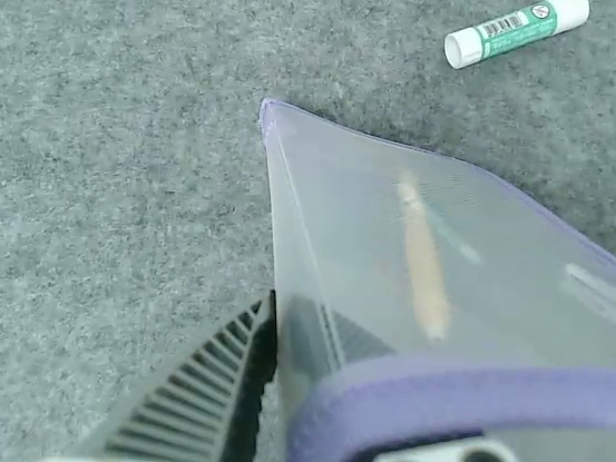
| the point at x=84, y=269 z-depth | 271 millimetres. |
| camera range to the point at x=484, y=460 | 74 millimetres. |
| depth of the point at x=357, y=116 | 287 millimetres. |
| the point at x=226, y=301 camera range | 271 millimetres. |
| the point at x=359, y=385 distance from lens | 95 millimetres. |
